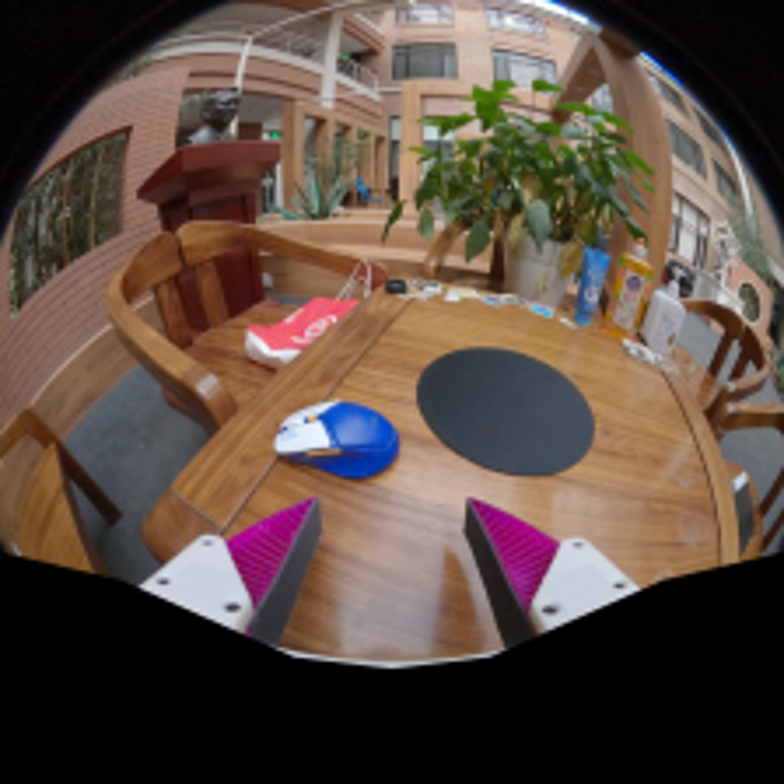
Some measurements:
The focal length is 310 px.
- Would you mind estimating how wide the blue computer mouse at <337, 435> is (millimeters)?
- 59 mm
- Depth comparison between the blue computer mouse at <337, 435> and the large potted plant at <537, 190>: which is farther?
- the large potted plant
